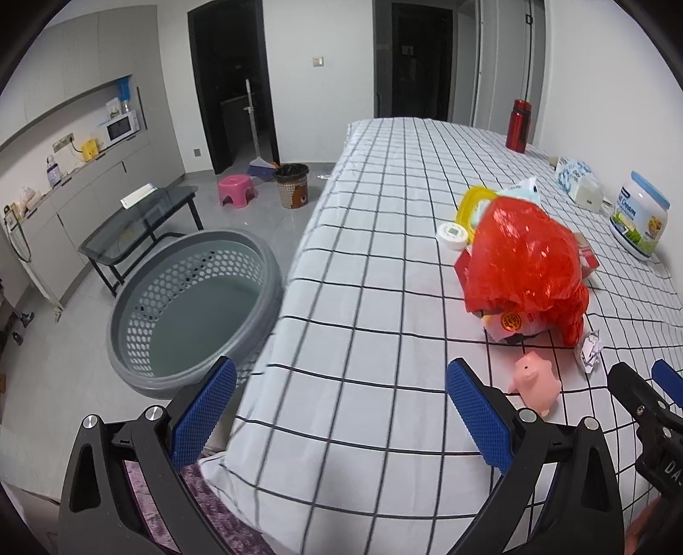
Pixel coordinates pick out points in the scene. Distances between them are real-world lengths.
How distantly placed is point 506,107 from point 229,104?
2.784 m

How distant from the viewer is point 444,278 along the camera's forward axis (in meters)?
0.250

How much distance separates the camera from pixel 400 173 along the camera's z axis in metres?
0.435

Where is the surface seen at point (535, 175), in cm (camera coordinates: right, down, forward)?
(49.2, -28.1, 48.9)

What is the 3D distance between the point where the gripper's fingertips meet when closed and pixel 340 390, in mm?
62

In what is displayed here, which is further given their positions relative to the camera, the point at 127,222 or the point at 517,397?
the point at 127,222

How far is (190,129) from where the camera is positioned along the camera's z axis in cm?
208.4

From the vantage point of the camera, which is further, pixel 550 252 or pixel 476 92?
pixel 476 92

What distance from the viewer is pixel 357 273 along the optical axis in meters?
0.260

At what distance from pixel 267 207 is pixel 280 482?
192.2cm

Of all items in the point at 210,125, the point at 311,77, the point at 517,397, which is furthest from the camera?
the point at 210,125

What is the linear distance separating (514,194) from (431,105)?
11.713 feet

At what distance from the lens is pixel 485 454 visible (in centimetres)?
6.5

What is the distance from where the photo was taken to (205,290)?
0.418 metres

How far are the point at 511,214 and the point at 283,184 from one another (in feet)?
5.635

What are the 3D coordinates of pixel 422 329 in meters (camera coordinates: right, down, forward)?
(0.067, 0.037, 0.211)

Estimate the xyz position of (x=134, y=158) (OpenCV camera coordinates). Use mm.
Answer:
(-1975, -1210, 1675)

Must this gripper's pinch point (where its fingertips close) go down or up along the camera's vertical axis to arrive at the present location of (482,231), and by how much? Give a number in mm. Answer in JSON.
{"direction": "up", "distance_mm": 70}

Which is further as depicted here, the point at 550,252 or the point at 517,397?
the point at 517,397

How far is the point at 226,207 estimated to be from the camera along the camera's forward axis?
1894 millimetres

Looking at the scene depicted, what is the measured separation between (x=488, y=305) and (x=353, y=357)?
109 millimetres

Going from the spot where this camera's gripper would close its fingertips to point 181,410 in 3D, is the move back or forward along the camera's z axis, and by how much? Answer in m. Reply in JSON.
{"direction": "back", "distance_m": 0.064}

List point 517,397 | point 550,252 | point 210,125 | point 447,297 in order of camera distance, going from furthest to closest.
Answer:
point 210,125 → point 447,297 → point 517,397 → point 550,252

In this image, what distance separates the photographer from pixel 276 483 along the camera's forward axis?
0.130m

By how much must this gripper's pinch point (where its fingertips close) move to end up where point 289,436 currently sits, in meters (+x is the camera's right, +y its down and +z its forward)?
(-0.035, 0.067, 0.023)

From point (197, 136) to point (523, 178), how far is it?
291.1 centimetres

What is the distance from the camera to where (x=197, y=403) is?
0.073m
